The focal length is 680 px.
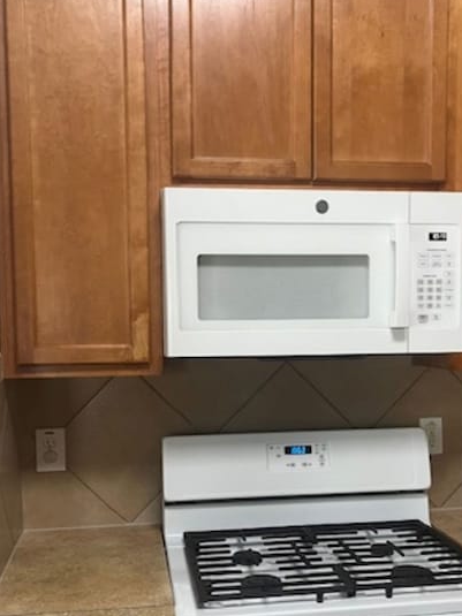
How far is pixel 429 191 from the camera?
169 cm

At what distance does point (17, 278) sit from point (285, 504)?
0.91 meters

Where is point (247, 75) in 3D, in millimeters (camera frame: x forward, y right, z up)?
(1641, 38, 536)

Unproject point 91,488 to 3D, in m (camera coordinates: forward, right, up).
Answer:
(1.90, -0.40, -0.51)

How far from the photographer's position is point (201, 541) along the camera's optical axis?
1.69m

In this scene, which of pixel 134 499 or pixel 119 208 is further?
pixel 134 499

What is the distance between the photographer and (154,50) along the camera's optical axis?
1.61 meters

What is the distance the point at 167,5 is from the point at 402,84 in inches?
22.8

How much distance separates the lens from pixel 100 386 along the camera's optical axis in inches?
75.3

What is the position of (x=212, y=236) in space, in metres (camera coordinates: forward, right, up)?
(1.56, -0.04, 0.16)

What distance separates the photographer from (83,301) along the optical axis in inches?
62.5

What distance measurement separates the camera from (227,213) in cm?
156

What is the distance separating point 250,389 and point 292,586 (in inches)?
26.5

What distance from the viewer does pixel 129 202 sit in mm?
1601

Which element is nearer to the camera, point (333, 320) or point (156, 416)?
point (333, 320)

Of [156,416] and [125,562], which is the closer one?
[125,562]

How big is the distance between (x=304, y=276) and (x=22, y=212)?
0.66 meters

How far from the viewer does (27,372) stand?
5.17 feet

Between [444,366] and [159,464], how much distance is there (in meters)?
0.84

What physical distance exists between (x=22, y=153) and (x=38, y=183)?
72 millimetres

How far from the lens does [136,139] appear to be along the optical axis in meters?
1.60
